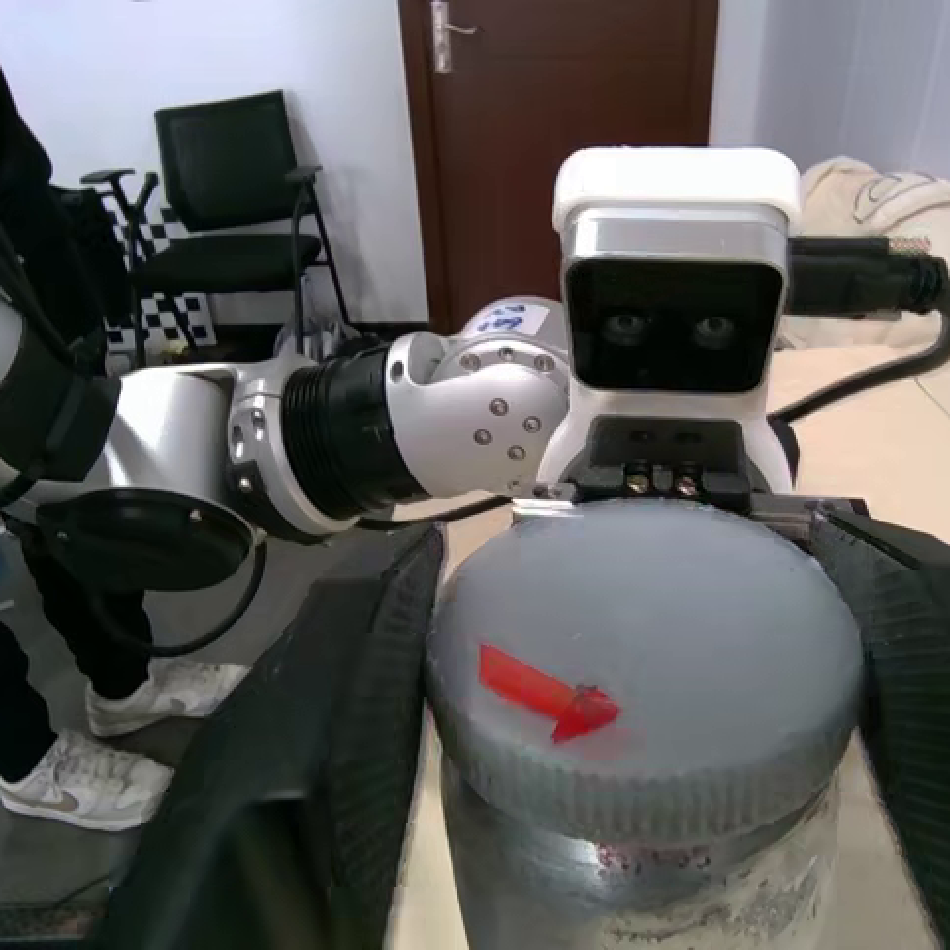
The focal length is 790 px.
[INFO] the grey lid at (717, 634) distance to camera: 8.4 centimetres
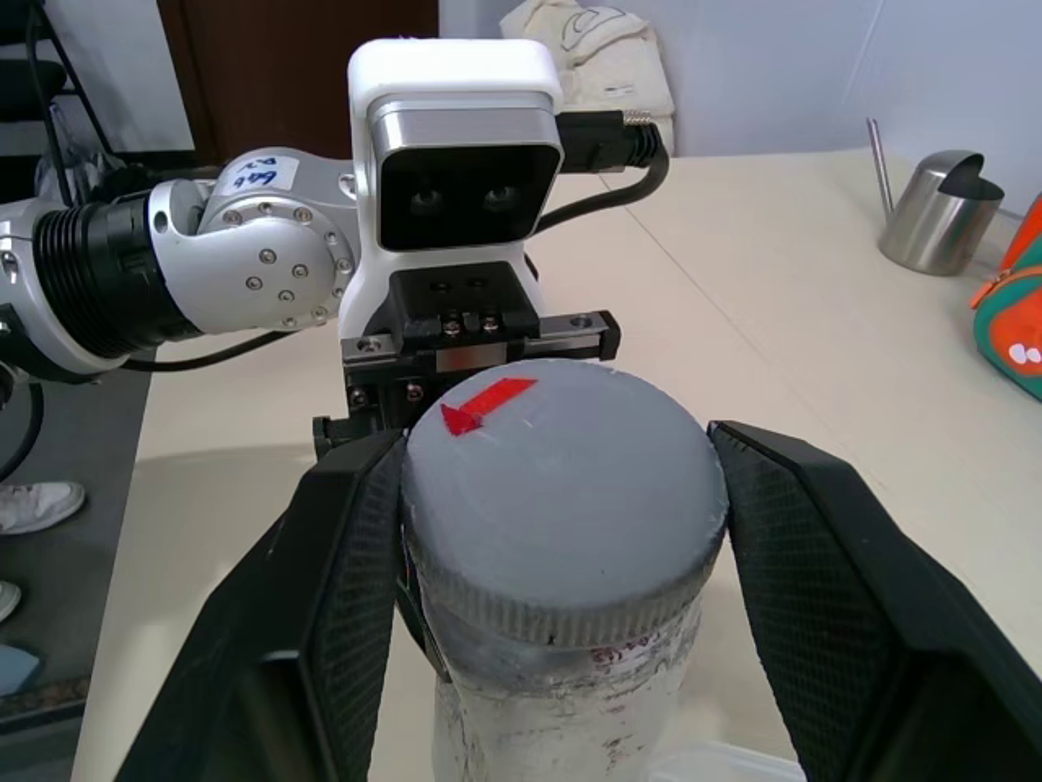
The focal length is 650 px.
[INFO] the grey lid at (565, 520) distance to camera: 8.7 centimetres
